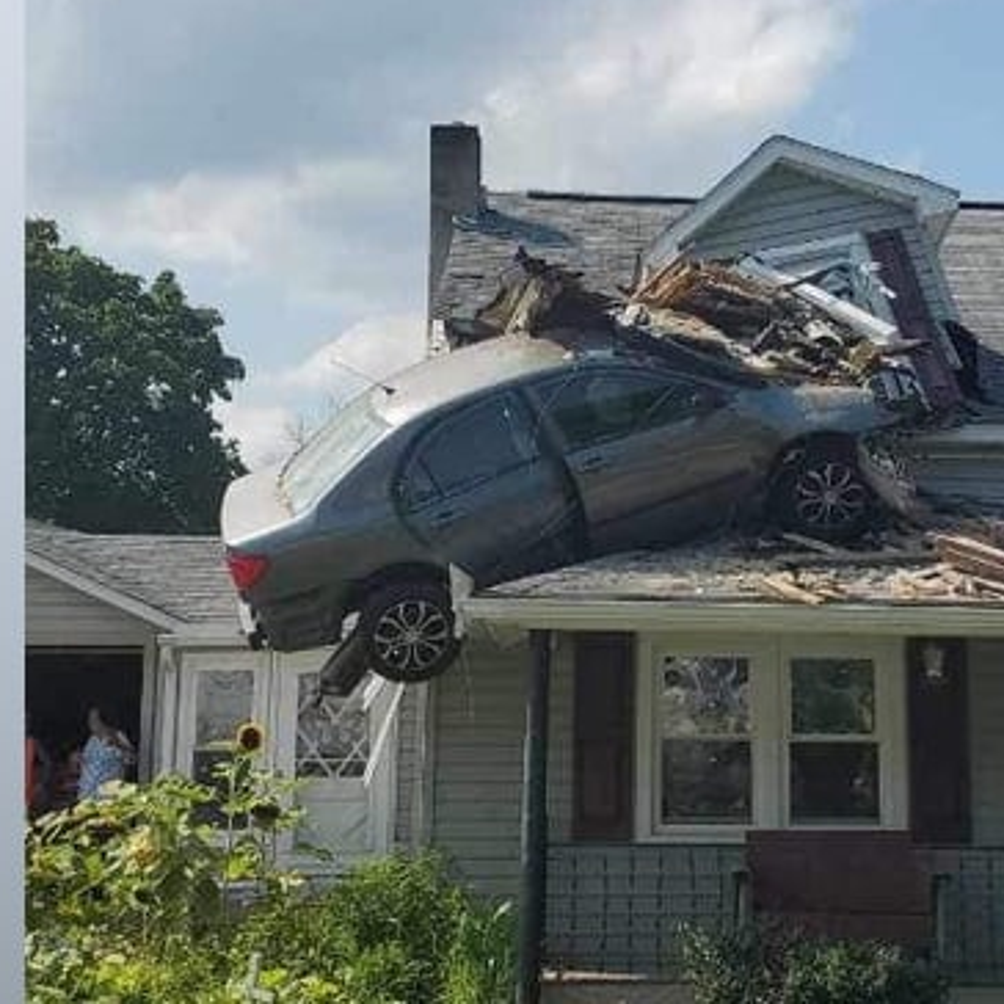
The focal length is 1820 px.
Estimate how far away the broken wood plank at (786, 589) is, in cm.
829.7
